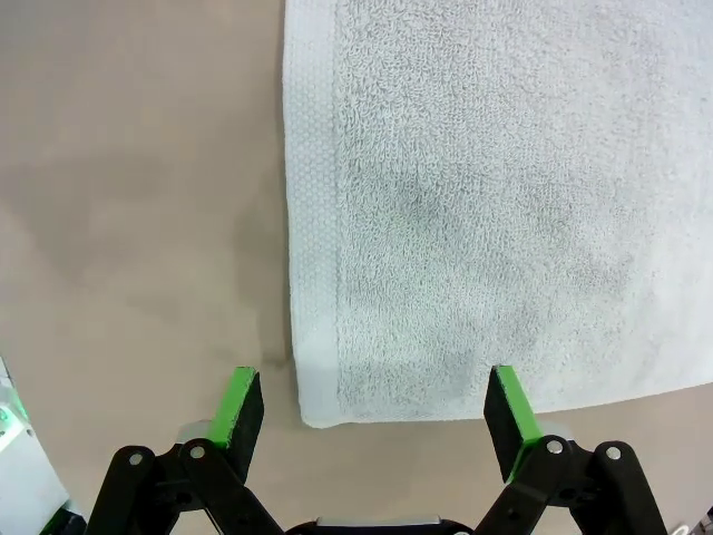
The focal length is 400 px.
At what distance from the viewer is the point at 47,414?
0.17 m

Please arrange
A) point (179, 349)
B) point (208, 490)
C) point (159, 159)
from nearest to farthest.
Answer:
point (208, 490)
point (159, 159)
point (179, 349)

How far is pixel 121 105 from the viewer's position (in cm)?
11.6

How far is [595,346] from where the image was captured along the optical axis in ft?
0.50

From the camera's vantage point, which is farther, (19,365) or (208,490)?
(19,365)

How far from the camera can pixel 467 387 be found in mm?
159

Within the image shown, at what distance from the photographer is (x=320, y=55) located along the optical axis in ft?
0.37

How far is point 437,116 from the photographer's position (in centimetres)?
12.1

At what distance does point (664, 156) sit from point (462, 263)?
3.81 inches

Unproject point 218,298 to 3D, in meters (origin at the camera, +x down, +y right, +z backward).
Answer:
(0.008, -0.051, -0.143)

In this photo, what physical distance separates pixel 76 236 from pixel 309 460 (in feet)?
0.46

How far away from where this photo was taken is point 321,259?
138mm

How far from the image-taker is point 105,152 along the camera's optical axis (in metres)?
0.12

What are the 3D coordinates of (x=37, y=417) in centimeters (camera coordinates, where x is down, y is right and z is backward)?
(8.2, -18.6, -17.1)

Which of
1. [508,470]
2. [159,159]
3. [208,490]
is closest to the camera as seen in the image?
[208,490]

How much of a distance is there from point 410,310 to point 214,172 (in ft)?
0.28

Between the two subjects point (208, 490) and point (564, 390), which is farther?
point (564, 390)

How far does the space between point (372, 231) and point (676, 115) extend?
0.13 metres

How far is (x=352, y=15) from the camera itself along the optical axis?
109 millimetres

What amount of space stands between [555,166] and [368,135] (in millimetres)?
66

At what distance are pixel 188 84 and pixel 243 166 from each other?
35 mm

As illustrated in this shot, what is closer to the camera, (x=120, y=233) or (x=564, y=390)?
(x=120, y=233)

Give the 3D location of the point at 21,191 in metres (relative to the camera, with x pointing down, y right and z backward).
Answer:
(-0.035, -0.141, -0.125)
